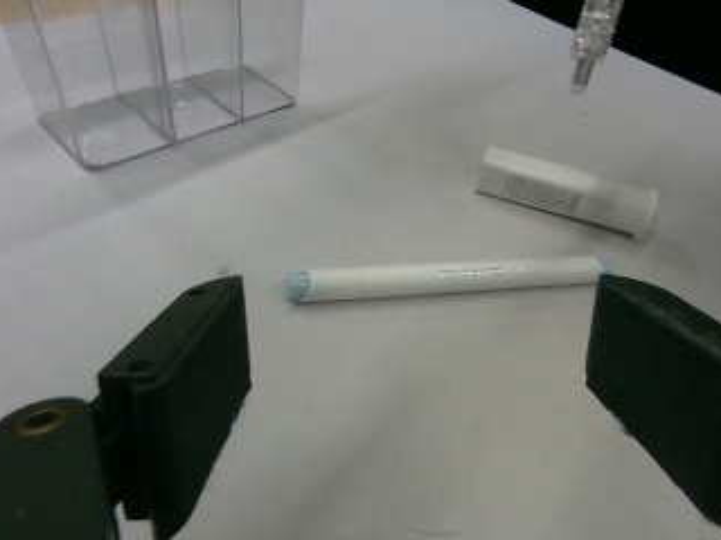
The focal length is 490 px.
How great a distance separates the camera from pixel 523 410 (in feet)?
0.573

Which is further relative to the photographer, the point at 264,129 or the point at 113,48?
the point at 264,129

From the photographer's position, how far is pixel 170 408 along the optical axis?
66mm

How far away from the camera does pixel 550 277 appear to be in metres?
0.213

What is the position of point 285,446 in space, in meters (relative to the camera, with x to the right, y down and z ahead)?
(-0.023, 0.056, 0.154)

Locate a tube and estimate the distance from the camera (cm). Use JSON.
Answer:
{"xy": [564, 192], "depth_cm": 24.5}

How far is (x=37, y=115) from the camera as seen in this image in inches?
10.10

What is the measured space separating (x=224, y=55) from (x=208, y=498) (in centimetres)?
19.8

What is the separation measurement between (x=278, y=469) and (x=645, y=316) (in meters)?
0.113

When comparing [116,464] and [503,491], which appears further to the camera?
[503,491]

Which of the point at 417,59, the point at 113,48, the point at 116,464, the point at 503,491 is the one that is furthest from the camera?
the point at 417,59

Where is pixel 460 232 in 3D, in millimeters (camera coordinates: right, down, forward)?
(49, -18, 238)

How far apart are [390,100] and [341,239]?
0.462 ft

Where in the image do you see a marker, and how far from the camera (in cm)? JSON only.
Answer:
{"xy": [444, 277], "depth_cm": 20.2}

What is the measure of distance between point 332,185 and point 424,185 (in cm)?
5.0

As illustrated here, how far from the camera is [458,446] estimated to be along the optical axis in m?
0.162

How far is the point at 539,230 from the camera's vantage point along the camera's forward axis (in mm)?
248

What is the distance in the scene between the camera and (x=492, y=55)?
39.8cm

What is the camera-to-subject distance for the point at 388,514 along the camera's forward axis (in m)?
0.145
